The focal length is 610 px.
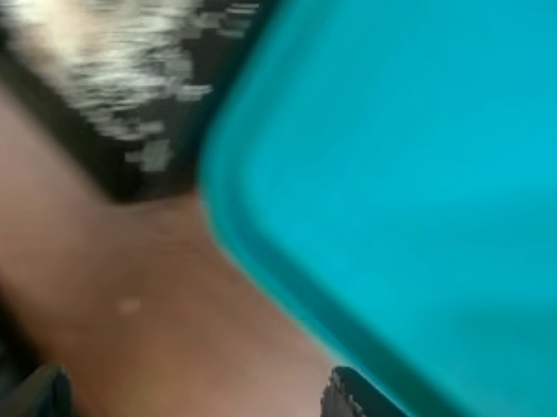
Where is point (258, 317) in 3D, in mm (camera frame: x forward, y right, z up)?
(289, -11, -51)

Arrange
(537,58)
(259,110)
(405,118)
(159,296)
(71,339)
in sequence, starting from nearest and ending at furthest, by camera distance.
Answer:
(537,58) < (405,118) < (259,110) < (159,296) < (71,339)

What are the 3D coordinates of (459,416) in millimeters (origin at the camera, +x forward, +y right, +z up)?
(241, 66, -77)

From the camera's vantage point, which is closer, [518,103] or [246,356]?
[518,103]

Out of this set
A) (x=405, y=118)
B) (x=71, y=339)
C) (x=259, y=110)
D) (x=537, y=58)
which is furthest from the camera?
(x=71, y=339)

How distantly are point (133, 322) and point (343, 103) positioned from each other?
0.542 feet

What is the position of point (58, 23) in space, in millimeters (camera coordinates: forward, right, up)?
(370, -142, 120)

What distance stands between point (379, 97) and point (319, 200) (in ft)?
0.167

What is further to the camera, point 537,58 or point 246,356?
point 246,356

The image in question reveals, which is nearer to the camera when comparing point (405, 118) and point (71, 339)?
point (405, 118)

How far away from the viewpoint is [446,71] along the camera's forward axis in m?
0.248

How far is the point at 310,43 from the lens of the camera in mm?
275

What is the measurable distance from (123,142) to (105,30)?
0.072 metres

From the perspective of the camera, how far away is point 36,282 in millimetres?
374

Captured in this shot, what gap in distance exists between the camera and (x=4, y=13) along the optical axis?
15.80 inches

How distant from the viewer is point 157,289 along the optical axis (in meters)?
0.321

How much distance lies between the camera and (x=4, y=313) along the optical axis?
389 millimetres

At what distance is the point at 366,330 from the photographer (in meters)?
0.260

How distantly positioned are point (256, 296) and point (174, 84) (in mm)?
121

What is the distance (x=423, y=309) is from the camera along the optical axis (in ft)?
0.817

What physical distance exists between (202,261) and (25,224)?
0.149m

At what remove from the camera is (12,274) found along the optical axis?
0.387 metres

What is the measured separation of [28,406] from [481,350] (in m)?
0.197
